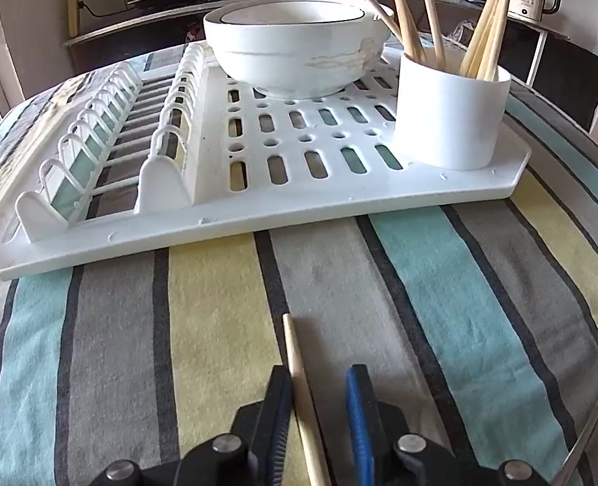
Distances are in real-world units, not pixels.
<question>Measure the spot at (491, 396) to the spot at (530, 114), straight line.</question>
<answer>32.0 cm.</answer>
<question>So how far away from us is the spot at (358, 273) in this picture?</question>
<answer>15.6 cm.</answer>
<question>Say the depth of the spot at (73, 289).</question>
<answer>15.4 cm.</answer>
<question>Which is nearer in depth, the spot at (495, 325) or the spot at (530, 114)?</question>
<answer>The spot at (495, 325).</answer>
<question>Let me know the depth of the spot at (504, 101).</question>
<answer>16.6 cm.</answer>
